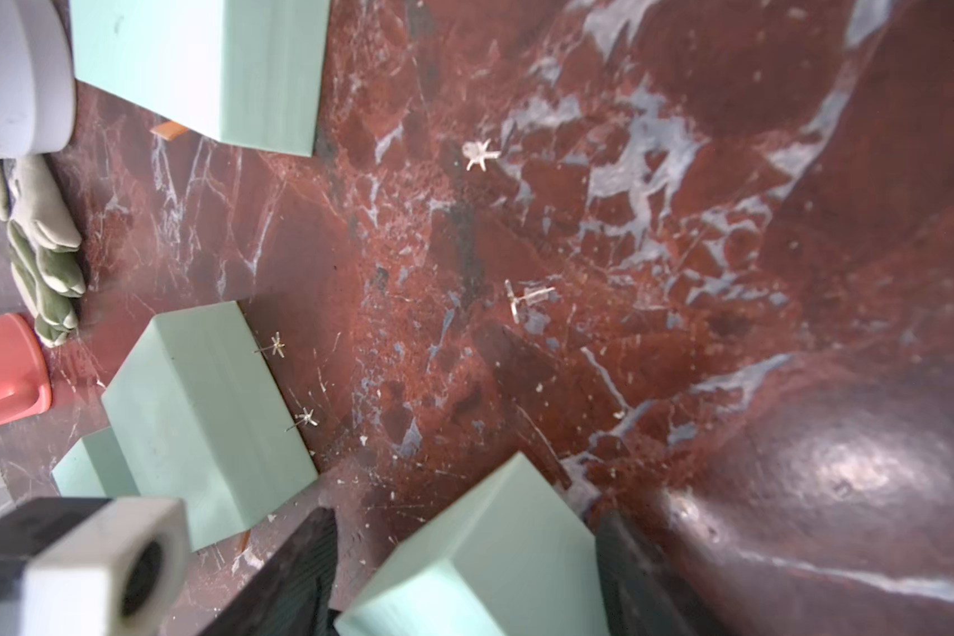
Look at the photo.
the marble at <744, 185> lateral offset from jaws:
right: 63 millimeters
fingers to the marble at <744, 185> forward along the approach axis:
26 millimeters
